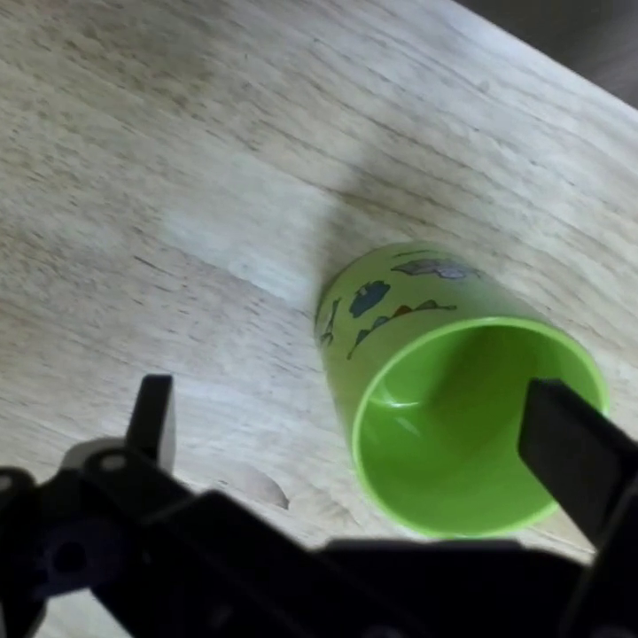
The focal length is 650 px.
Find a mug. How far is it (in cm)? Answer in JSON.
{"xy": [457, 435], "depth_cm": 28.1}
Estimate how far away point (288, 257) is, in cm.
29.0
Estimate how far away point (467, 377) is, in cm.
29.4
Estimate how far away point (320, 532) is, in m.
0.346
